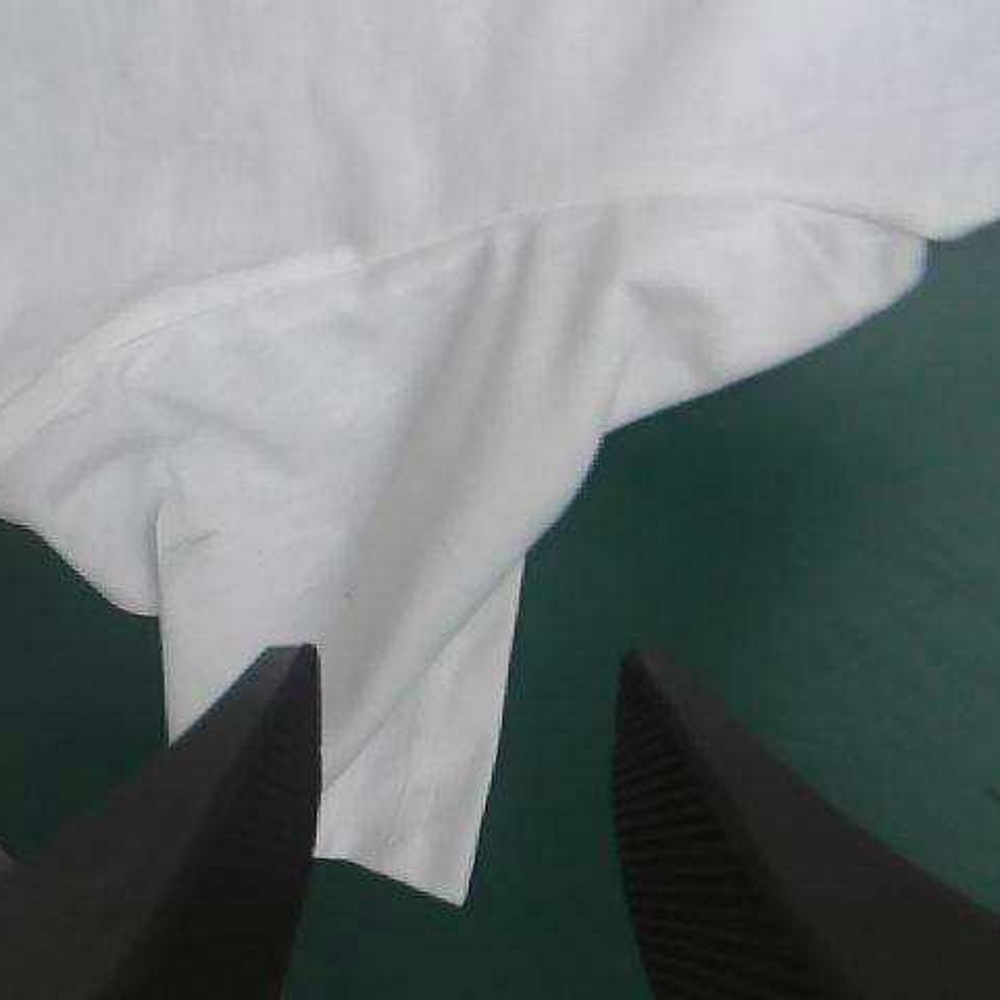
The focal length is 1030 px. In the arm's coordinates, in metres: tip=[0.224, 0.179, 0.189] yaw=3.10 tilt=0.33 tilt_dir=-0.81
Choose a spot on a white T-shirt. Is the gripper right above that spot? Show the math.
White T-shirt: at (276, 303)
Going straight down, the gripper lands at: (575, 538)
Gap right in the image: about -0.069 m
Gap up in the image: about 0.049 m
Image right, in the arm's axes = (cos(yaw), sin(yaw)) = (cos(3.10), sin(3.10)) = (-0.999, 0.042)
Image up, in the arm's axes = (-sin(yaw), cos(yaw)) = (-0.042, -0.999)
Move = gap right * image right + gap up * image up = -0.069 * (-0.999, 0.042) + 0.049 * (-0.042, -0.999) = (0.067, -0.052) m
Goal = tip + move = (0.224, 0.179) + (0.067, -0.052) = (0.291, 0.127) m
Length of the move = sqrt(0.067^2 + (-0.052)^2) = 0.085 m
Lined up (within 0.02 m)? 0.085 >= 0.02, so no
